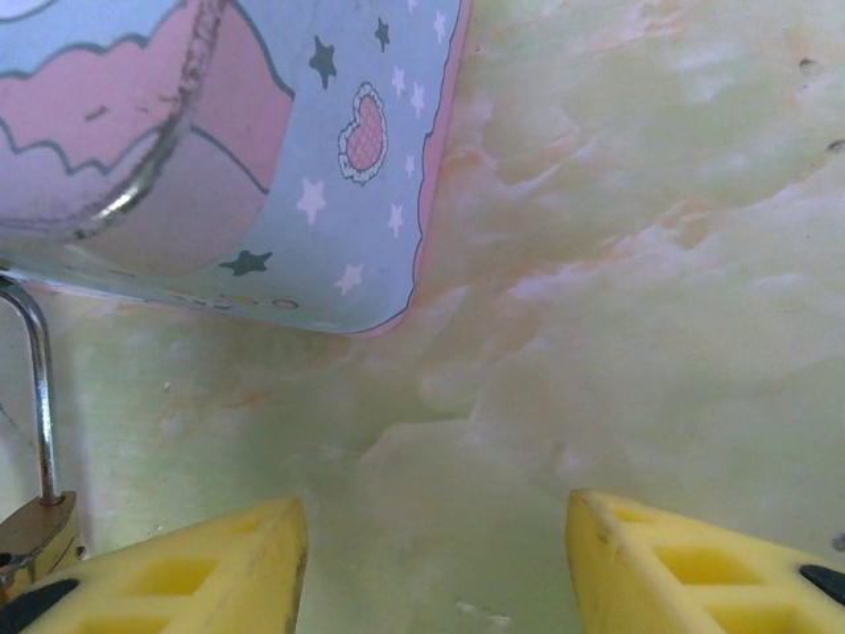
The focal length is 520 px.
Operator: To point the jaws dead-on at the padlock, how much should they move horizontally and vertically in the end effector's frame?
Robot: 3 in left, 1 in down.
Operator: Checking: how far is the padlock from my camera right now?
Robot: 4 in.
